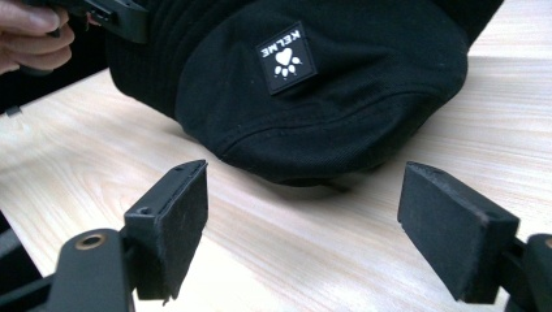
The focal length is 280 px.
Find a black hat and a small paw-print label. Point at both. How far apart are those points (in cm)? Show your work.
Black hat: at (301, 82), depth: about 15.0 cm
Small paw-print label: at (284, 53), depth: about 15.3 cm
Difference in the image plane: about 1.9 cm
Depth difference = 15.3 - 15.0 = 0.3 cm
Total distance = sqrt(difference in the image plane^2 + depth difference^2) = sqrt(1.9^2 + 0.3^2) = 1.9 cm
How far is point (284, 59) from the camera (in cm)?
15.3
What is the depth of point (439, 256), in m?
0.080
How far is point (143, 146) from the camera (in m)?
0.297
